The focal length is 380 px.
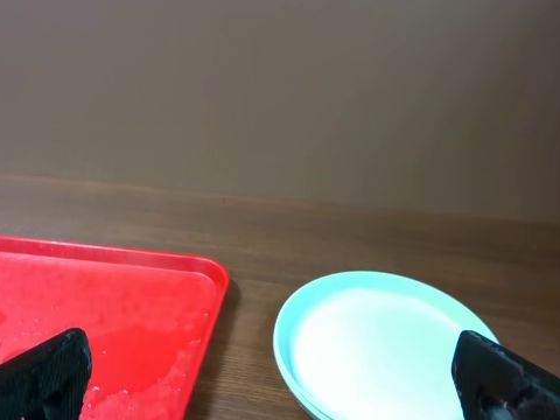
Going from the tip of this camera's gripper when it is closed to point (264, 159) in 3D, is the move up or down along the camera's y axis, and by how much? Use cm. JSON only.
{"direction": "up", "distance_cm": 11.6}

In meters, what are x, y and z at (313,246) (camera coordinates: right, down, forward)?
(0.043, 0.048, 0.497)

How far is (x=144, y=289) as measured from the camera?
0.39 metres

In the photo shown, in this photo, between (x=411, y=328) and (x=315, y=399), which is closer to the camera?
(x=315, y=399)

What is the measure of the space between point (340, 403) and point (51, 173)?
62.5 cm

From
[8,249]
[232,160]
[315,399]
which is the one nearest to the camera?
[315,399]

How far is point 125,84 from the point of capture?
1.927 ft

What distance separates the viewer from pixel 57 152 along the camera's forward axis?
0.65 m

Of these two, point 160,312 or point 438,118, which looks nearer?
point 160,312

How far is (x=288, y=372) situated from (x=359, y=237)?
0.903 feet

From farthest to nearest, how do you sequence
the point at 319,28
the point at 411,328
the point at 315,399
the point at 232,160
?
the point at 232,160 > the point at 319,28 > the point at 411,328 > the point at 315,399

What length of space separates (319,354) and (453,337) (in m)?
0.13

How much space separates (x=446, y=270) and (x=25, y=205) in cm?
59.9

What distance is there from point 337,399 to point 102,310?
0.23 m

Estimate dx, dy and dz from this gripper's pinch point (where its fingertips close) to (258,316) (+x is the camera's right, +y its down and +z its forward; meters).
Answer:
(-0.019, 0.070, 0.277)

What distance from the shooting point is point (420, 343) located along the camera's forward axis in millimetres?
343

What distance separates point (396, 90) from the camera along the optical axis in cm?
55.3

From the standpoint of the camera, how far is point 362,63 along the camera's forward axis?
54.2 centimetres

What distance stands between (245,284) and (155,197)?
0.887 ft

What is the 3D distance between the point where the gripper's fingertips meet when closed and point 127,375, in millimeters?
254

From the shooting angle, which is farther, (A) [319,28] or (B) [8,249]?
(A) [319,28]

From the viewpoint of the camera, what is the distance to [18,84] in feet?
1.98

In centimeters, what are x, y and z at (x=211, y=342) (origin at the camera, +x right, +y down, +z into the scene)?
(-6.1, 11.9, 33.8)

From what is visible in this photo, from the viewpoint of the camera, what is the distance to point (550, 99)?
1.767 feet

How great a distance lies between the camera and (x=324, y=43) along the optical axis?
0.54 metres

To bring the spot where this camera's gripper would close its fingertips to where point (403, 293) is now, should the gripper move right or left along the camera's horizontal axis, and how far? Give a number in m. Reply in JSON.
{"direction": "right", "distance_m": 0.127}

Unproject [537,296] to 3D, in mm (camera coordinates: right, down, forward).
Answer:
(288, 98, 427)
